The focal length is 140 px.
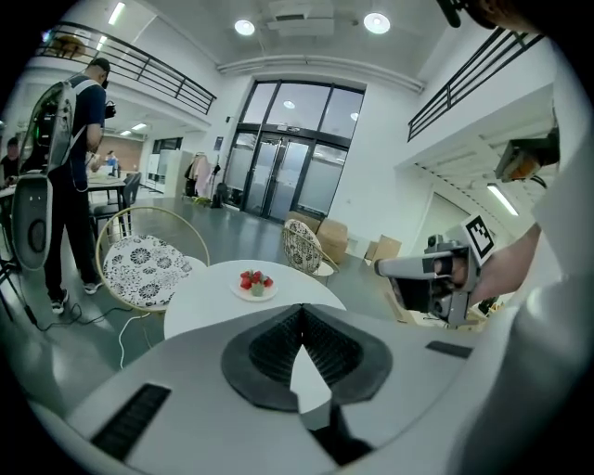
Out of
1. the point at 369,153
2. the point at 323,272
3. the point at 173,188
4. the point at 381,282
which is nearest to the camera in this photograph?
the point at 323,272

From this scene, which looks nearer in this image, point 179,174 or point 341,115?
point 341,115

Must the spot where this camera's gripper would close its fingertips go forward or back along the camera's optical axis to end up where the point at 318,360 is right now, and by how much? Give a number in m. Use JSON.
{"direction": "back", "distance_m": 0.028}

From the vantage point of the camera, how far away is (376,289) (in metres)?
2.081

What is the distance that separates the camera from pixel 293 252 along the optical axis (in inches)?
38.88

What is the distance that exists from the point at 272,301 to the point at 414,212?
403.7cm

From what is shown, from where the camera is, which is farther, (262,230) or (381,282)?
(262,230)

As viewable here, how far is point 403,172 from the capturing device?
9.227ft

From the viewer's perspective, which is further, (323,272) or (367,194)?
(367,194)

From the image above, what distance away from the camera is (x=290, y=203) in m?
3.860

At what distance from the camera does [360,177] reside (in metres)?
3.076

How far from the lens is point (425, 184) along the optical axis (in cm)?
274.4

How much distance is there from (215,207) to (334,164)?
357.4cm

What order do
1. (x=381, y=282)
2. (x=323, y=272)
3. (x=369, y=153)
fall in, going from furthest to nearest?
1. (x=369, y=153)
2. (x=381, y=282)
3. (x=323, y=272)

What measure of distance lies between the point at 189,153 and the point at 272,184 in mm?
3036

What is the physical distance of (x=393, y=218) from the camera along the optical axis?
3.095 metres

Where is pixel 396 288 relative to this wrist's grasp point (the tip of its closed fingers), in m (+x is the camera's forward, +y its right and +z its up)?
(0.076, 0.143, -0.028)

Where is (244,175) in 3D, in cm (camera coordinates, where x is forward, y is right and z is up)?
(394.3, -168.9, 187.9)

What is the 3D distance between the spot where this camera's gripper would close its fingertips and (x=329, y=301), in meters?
0.381

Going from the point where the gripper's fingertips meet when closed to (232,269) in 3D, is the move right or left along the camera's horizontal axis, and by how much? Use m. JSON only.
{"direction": "left", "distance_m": 0.238}

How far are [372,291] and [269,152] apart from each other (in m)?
4.210

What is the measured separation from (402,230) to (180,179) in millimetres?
6640

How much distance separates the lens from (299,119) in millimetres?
3255

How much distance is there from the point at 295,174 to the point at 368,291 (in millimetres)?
3290

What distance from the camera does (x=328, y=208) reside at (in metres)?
3.689

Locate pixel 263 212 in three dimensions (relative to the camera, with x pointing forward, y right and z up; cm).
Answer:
(406.7, -108.7, 71.7)

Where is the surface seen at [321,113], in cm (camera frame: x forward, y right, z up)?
(311.3, 60.4, 341.1)
